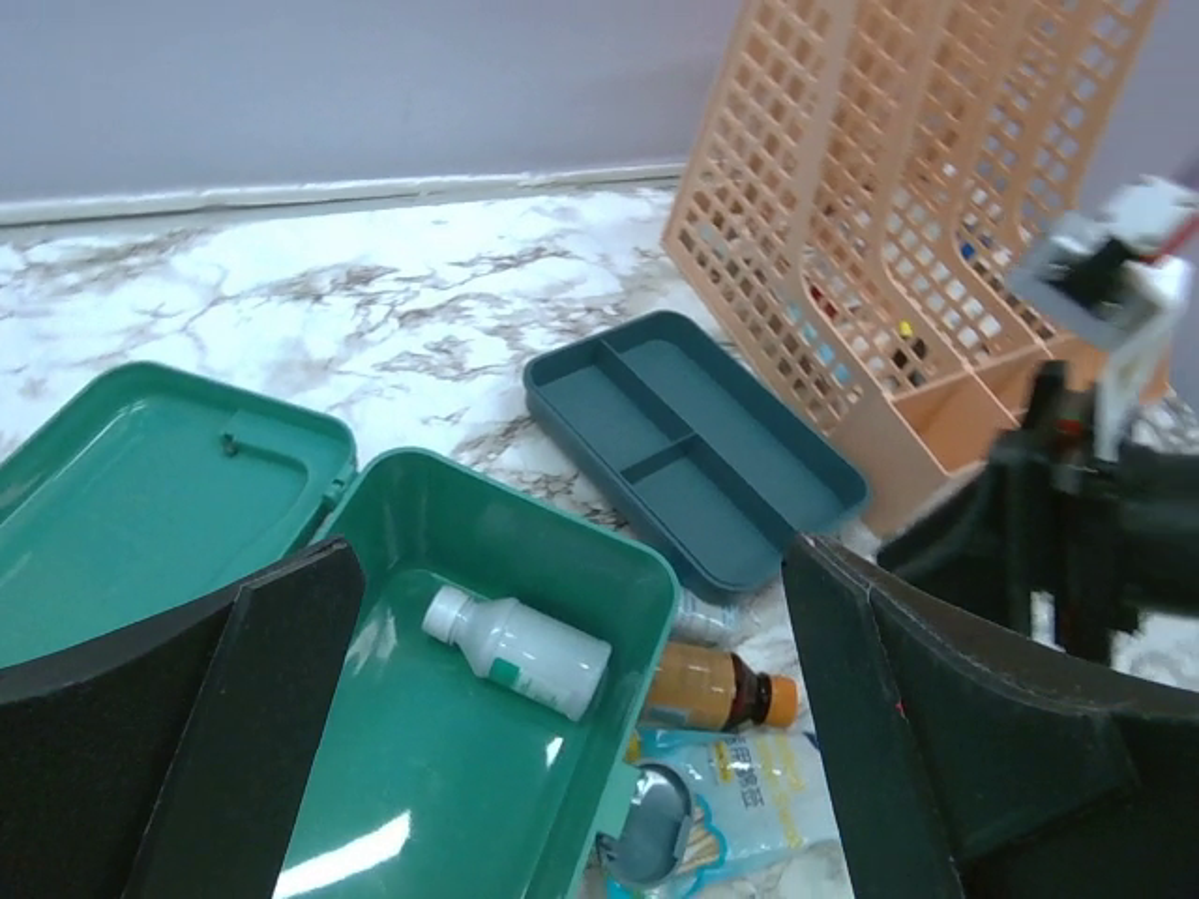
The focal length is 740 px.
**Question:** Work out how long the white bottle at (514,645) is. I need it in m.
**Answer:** 0.099 metres

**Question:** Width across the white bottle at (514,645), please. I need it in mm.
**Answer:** 42 millimetres

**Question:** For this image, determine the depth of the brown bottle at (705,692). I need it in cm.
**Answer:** 39.5 centimetres

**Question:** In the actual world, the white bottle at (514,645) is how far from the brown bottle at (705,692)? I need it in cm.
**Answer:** 10.6 centimetres

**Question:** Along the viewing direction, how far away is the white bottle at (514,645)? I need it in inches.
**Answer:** 15.1 inches

